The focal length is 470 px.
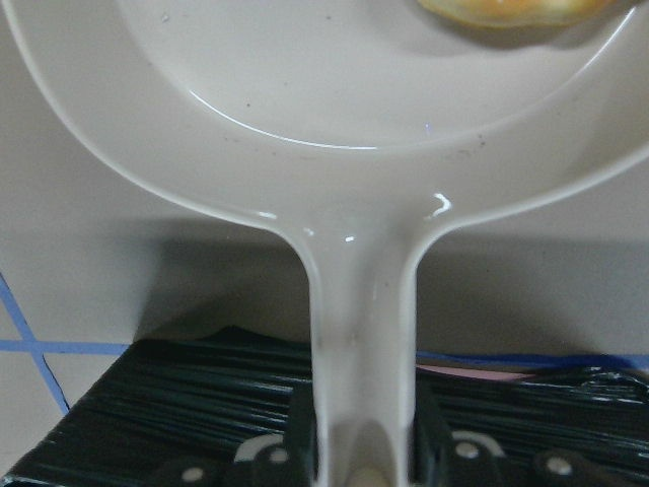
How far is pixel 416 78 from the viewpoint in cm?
18.5

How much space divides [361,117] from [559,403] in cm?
17.6

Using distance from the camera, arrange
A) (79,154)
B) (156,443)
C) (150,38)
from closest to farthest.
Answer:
(150,38), (156,443), (79,154)

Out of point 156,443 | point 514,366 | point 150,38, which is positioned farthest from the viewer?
point 514,366

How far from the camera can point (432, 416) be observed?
0.126 metres

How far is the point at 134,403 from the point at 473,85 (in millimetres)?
217

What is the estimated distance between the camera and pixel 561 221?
215 mm

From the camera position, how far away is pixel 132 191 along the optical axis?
242 millimetres

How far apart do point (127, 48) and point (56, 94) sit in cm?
3.7

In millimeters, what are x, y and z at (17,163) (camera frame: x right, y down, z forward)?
(-160, -42, 245)

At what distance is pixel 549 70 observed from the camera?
0.587 feet

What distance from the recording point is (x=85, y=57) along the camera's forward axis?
0.166 m

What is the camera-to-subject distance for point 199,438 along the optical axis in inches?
8.63

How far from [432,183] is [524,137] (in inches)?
1.62

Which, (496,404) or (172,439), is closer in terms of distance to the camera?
(172,439)

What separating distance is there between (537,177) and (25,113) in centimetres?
23.4

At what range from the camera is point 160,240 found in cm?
25.5

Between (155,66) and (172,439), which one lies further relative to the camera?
(172,439)

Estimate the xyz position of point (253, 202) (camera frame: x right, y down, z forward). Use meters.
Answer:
(-0.026, -0.016, 0.171)

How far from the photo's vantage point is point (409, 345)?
5.74 inches

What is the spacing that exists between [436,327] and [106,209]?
0.614 ft

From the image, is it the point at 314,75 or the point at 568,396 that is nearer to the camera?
the point at 314,75

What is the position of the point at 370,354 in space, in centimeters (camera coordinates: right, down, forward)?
(1.4, 3.4, 14.4)
